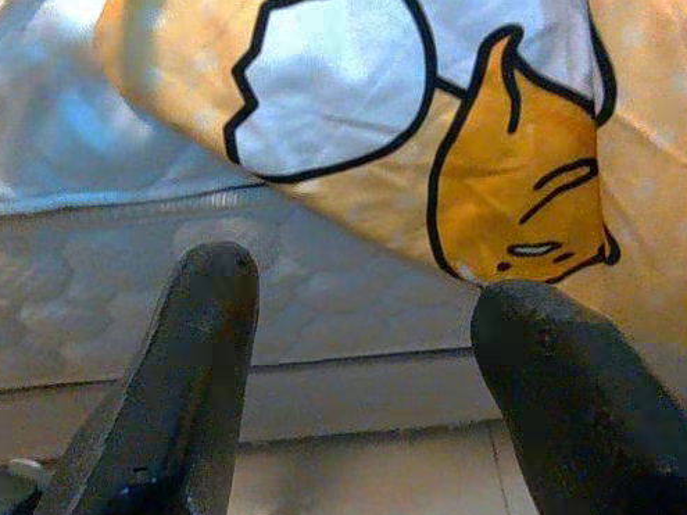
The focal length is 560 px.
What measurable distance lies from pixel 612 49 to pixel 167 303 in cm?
25.7

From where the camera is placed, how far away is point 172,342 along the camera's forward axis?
6.9 cm

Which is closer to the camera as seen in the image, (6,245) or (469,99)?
(469,99)

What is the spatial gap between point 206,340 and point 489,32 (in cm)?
24.2

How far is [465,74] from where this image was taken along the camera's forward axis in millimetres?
271

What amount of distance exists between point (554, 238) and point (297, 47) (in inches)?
7.11

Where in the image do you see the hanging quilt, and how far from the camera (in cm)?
[436,72], 27.0 cm

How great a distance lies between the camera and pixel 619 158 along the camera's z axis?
11.09 inches

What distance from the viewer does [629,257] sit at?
31.6cm

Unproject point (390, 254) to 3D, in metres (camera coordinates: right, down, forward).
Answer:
(0.030, -0.001, 0.370)

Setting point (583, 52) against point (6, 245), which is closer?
point (583, 52)

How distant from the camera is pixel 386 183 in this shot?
0.985ft

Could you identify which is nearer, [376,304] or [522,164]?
[522,164]

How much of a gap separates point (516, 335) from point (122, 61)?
0.856 feet

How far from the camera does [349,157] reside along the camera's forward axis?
0.288 m

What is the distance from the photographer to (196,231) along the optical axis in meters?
0.339

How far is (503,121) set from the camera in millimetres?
283

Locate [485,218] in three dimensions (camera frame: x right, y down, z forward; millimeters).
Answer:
(79, -21, 318)
